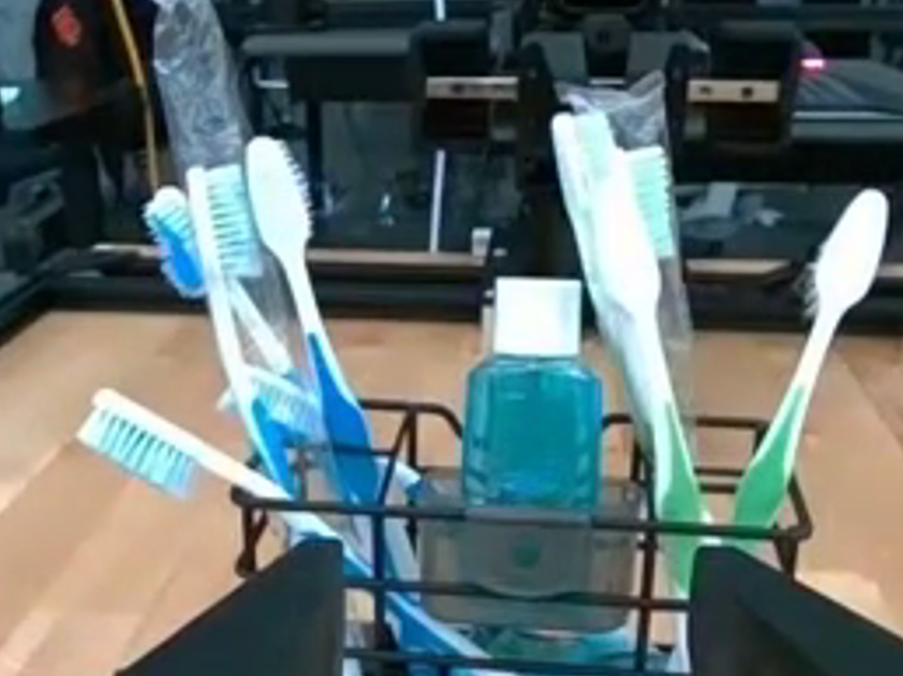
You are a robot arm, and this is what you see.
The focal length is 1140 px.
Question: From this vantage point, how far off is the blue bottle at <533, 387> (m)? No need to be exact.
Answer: Its depth is about 0.29m.

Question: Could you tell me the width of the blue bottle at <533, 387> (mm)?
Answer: Close to 35mm.

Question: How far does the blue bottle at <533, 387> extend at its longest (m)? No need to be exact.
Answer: around 0.08m

